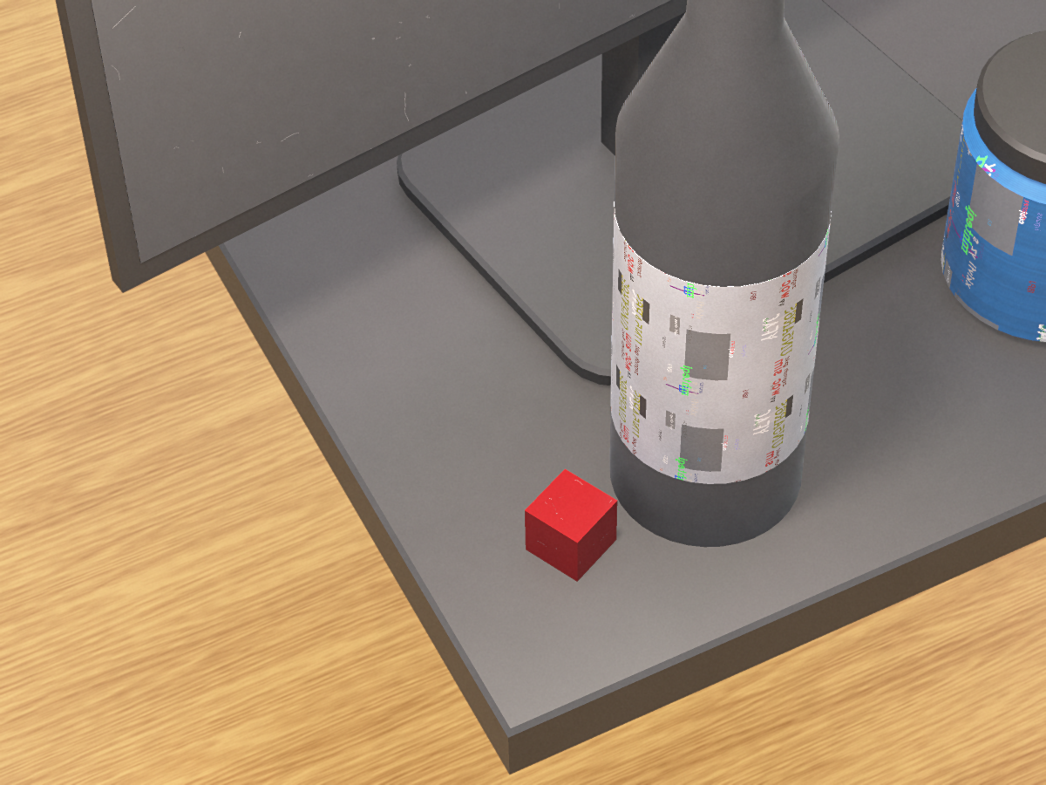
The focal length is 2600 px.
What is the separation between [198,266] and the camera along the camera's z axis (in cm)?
209.7

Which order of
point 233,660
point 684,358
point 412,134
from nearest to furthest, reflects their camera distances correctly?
point 684,358 → point 412,134 → point 233,660

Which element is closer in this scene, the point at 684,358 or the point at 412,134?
the point at 684,358

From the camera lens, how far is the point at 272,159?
955 mm

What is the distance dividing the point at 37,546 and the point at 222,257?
85.8 cm

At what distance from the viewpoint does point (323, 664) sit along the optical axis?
185.0cm

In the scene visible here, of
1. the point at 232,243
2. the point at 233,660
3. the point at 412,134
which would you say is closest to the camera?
the point at 412,134

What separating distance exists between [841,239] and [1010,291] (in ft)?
0.269

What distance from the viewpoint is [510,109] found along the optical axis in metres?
1.144

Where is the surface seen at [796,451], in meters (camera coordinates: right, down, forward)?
(0.104, 0.022, 0.985)

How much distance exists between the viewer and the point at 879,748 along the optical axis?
5.902 feet

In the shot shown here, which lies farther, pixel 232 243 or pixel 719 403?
pixel 232 243

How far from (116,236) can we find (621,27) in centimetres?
22.7

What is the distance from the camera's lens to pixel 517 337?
107.3cm

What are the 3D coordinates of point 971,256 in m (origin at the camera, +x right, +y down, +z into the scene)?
(0.181, -0.055, 1.049)

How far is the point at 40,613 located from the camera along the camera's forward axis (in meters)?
1.882

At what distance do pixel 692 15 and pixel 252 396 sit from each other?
121.1 centimetres

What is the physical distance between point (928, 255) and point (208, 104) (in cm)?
33.9

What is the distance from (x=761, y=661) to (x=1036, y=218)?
202 millimetres

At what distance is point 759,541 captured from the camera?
1005mm

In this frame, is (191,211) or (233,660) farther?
(233,660)

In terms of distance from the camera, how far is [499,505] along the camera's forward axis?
101.8cm

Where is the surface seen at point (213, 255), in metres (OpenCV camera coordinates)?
(-0.135, -0.059, 1.130)
